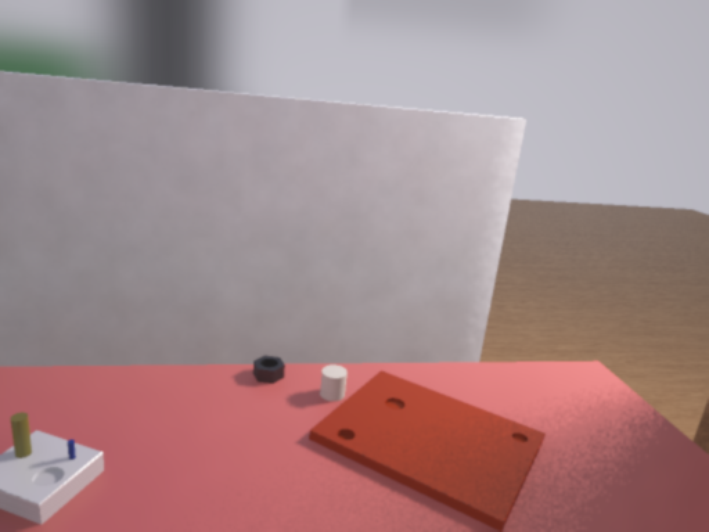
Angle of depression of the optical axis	19°
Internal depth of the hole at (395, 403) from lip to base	0.5 cm
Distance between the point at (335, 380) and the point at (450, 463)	15.1 cm
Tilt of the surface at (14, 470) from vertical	90°
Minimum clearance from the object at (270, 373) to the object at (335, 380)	4.9 cm
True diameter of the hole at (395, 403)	2.2 cm
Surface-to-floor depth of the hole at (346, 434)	0.7 cm
